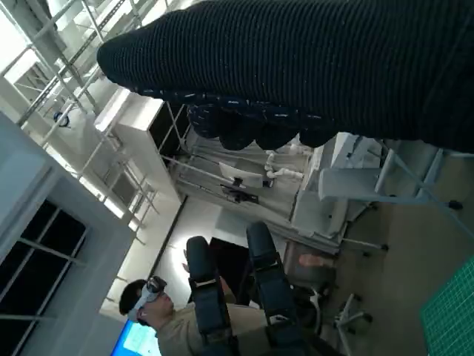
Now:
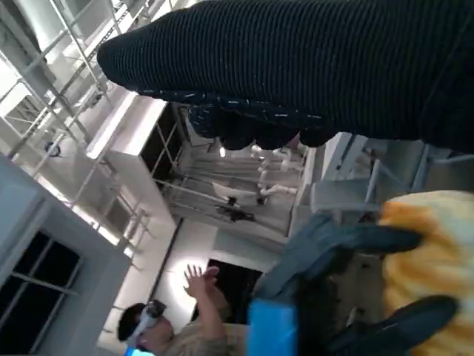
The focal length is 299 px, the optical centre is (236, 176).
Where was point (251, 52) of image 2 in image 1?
moved
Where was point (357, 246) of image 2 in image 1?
moved
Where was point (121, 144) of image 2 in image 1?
[130, 118]
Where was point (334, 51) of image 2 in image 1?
on the gripper
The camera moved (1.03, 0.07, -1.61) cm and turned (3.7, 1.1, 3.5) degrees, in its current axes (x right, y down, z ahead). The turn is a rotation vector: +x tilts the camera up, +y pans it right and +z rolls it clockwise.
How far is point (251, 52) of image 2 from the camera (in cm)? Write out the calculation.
Same point in image 1: it moved, so can't triangulate
Depth by eye ≈ 10.7 cm
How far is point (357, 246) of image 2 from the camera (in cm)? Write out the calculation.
Same point in image 1: it moved, so can't triangulate
Depth by eye ≈ 18.7 cm
